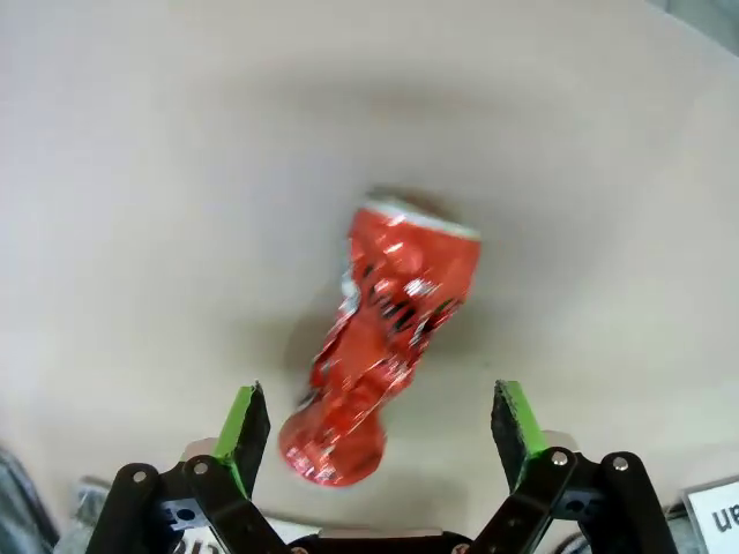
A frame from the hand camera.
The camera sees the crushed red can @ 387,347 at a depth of 157 mm.
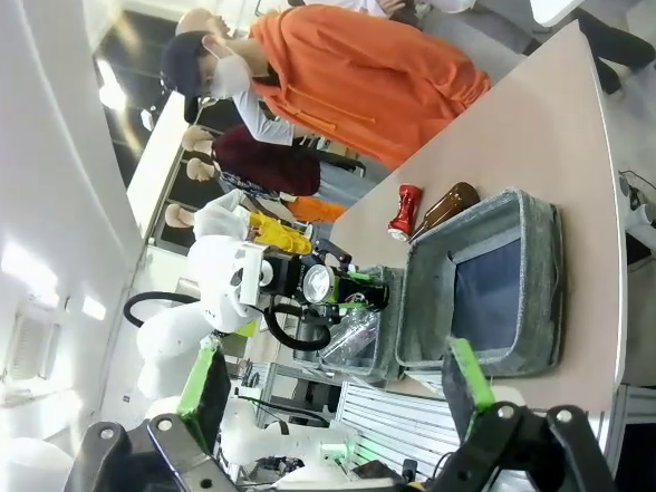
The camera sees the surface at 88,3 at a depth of 3628 mm.
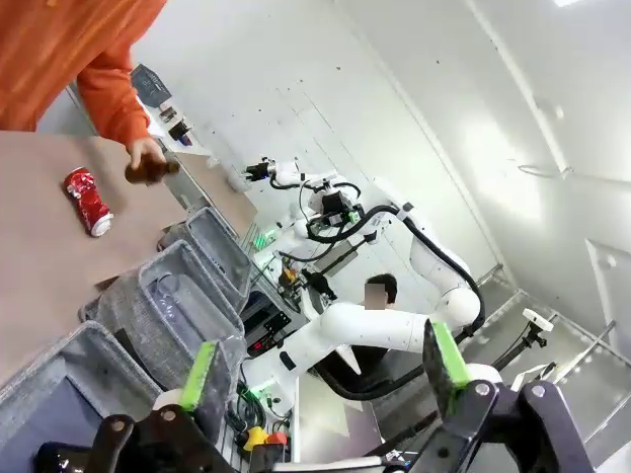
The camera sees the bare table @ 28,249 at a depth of 389 mm.
